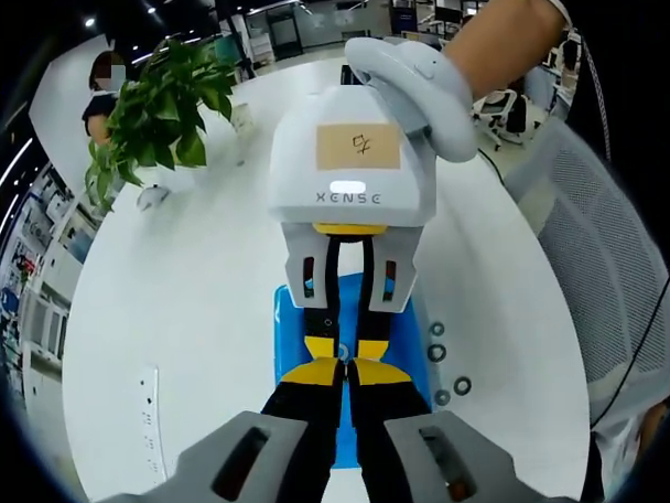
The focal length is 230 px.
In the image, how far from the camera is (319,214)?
74 millimetres

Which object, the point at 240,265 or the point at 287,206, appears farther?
the point at 240,265

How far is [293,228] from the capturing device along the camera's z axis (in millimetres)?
139

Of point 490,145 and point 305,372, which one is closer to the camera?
point 305,372

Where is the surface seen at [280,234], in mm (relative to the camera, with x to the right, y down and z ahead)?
(-77, -24, 323)

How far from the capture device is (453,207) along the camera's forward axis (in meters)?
0.299

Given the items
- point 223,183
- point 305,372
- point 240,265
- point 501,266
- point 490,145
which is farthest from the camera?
point 490,145

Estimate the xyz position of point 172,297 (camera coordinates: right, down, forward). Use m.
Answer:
(-0.256, 0.071, 0.296)

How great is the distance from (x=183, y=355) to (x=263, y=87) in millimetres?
1126

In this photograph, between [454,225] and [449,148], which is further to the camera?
[454,225]

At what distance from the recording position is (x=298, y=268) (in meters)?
0.146

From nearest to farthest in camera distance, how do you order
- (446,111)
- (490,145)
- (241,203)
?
(446,111)
(241,203)
(490,145)

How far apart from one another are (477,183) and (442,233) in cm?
13.5

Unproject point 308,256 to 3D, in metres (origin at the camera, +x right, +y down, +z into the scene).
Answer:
(-0.017, 0.003, 0.144)

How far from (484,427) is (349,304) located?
0.663 feet

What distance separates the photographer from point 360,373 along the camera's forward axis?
0.291 ft

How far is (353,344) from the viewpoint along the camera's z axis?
0.725ft

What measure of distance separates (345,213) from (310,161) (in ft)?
0.065

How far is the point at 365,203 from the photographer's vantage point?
0.068 metres

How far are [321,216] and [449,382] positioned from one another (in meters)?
0.211

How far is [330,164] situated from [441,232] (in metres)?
0.255

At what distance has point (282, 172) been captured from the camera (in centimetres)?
7.1

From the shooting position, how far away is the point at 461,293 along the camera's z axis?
0.231 metres
